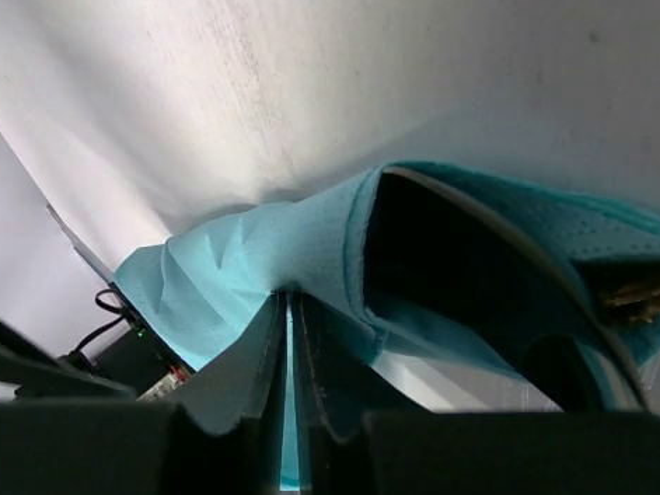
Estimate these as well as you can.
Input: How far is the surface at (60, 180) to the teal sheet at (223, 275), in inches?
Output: Roughly 14.0 inches
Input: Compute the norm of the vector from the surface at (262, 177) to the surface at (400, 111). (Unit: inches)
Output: Roughly 2.4 inches
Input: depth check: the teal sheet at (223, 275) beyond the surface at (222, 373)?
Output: Yes
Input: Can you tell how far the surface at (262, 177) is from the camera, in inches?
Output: Roughly 5.5 inches
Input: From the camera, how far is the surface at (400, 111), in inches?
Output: Roughly 3.3 inches
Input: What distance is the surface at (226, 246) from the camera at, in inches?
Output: Roughly 6.2 inches
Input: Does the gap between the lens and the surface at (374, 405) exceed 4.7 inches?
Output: No
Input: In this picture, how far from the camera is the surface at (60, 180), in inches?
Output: Roughly 17.8 inches
